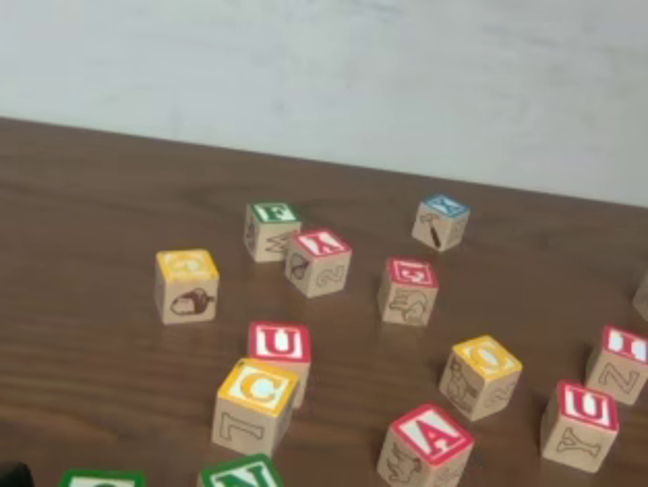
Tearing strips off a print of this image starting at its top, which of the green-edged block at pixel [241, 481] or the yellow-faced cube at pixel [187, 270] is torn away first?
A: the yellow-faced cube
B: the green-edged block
A
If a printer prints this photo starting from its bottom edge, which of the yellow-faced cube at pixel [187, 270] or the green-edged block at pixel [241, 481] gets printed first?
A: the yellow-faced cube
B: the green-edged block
B
